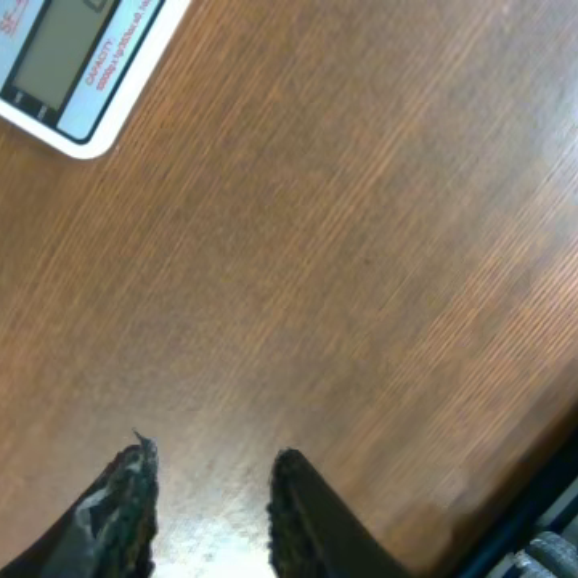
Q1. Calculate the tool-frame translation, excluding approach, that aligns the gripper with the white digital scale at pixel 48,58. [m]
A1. Move 0.07 metres to the left and 0.06 metres up.

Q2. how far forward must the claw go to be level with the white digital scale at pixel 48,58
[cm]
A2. 15 centimetres from the fingertips.

